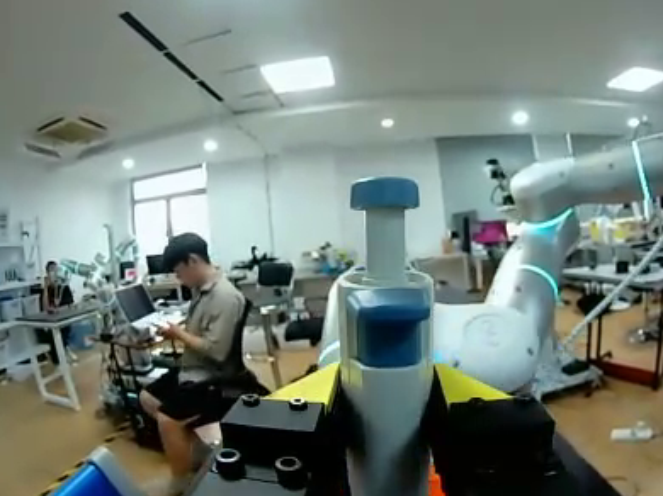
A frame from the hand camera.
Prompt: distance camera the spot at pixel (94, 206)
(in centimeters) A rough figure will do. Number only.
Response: 494

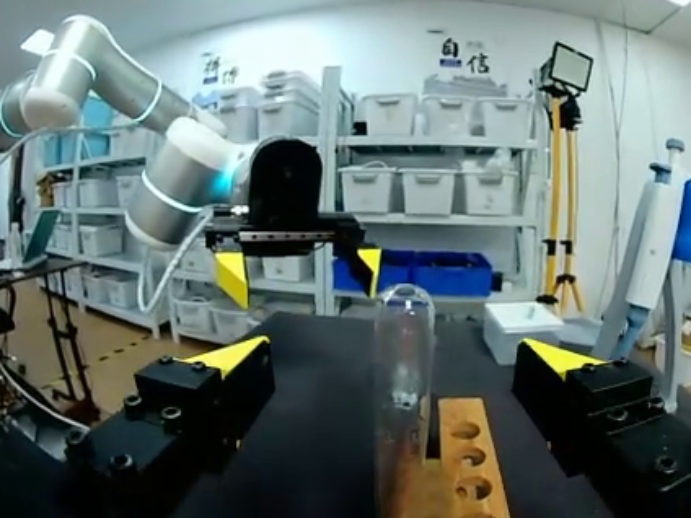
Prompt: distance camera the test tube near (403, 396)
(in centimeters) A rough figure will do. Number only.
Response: 11

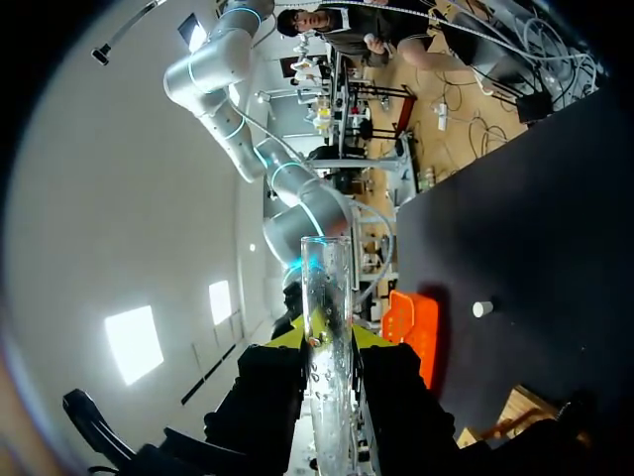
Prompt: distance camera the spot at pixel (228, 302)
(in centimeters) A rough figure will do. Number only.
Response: 317

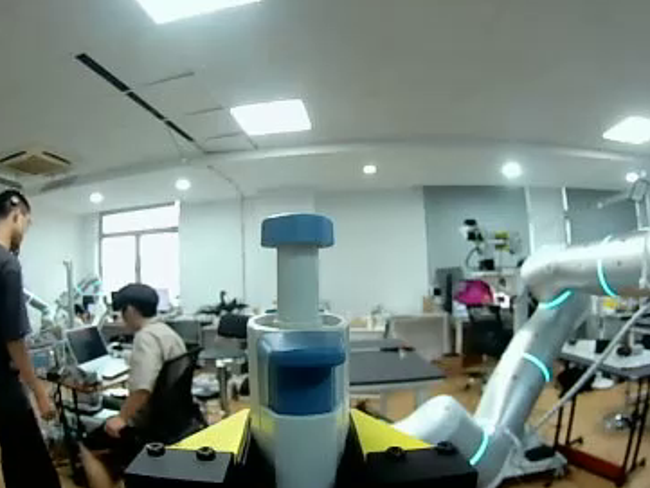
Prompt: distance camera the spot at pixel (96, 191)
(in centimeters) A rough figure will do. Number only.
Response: 443

